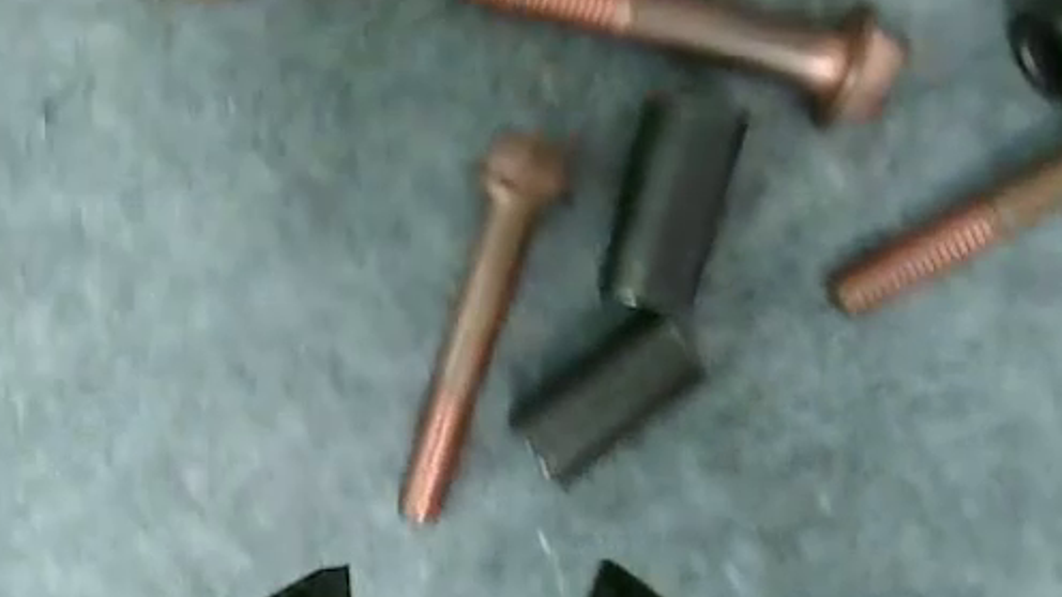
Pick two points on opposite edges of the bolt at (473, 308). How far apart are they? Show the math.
Real size ≈ 7.4 cm
Opposite edges: (400, 501), (539, 137)
Apparent size = √((539 - 400)² + (501 - 137)²) = 390 px
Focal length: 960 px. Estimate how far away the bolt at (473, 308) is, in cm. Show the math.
Depth = focal length × real size / apparent size = 960 × 7.4 / 390 = 18.2 cm
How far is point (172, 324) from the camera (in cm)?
19.2
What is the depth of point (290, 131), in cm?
18.2
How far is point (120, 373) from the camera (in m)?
0.195
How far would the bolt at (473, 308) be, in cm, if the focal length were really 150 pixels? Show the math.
Depth = focal length × real size / apparent size = 150 × 7.4 / 390 = 2.8 cm
